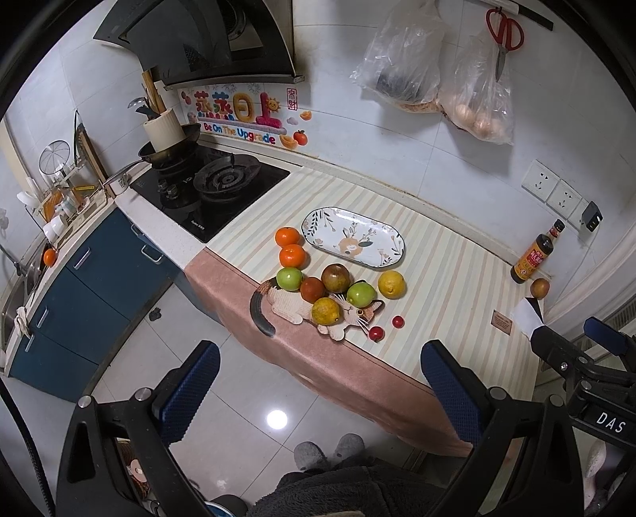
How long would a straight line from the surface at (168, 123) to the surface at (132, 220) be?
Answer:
424 millimeters.
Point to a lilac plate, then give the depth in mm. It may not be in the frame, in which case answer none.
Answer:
none
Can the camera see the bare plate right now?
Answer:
Yes.
